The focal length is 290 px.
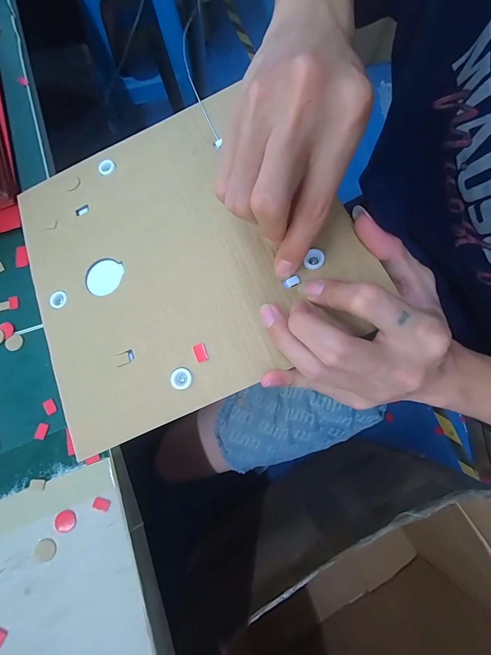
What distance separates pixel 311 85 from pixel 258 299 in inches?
4.15

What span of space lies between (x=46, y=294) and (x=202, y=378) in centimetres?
13.4

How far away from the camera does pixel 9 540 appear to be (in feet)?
0.66

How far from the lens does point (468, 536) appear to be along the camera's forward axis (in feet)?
2.54

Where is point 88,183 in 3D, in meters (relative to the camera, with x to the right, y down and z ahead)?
(-0.124, -0.113, 0.231)

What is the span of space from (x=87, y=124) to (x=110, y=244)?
4.075 ft

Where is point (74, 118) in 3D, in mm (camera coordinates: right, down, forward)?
(-634, -773, 1082)

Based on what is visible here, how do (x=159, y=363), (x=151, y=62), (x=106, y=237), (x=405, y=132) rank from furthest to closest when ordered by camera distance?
(x=151, y=62) → (x=405, y=132) → (x=106, y=237) → (x=159, y=363)

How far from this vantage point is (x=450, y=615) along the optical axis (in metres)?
0.66

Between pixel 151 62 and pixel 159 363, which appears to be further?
pixel 151 62

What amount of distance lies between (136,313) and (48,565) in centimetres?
18.3

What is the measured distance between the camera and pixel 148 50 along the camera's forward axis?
1.00m

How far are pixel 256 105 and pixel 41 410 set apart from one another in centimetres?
25.1

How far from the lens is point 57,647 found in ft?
0.62

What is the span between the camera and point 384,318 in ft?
0.46

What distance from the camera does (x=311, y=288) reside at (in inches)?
6.90

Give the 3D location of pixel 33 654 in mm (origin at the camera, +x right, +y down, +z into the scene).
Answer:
(-136, 210, 188)

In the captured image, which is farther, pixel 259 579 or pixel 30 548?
pixel 259 579

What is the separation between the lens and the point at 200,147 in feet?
0.73

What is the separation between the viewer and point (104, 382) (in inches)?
7.33

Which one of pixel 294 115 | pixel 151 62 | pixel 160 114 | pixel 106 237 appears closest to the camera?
pixel 294 115

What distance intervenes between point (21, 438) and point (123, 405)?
10.9cm

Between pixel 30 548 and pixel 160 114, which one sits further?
pixel 160 114
